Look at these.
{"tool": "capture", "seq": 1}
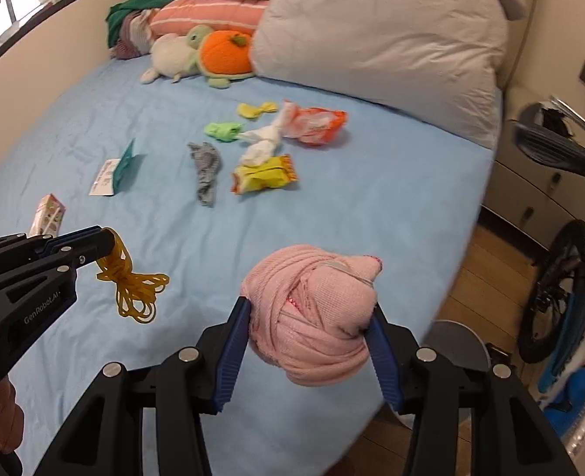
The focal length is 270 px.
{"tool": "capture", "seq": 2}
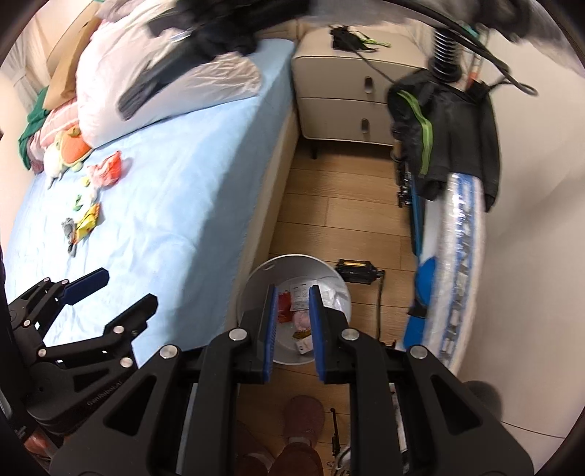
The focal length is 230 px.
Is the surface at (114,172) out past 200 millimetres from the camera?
yes
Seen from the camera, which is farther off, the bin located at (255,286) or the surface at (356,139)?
That would be the surface at (356,139).
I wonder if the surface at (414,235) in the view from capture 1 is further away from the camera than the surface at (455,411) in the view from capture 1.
yes
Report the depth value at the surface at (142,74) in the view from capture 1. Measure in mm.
It's 685 millimetres away.
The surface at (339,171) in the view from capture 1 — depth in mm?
It's about 364 millimetres away.
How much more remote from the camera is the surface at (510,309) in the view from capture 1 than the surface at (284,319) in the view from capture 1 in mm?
by 572 millimetres
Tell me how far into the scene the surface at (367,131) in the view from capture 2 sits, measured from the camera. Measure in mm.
About 708 millimetres from the camera.
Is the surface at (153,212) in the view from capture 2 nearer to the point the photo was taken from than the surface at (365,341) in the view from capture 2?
no
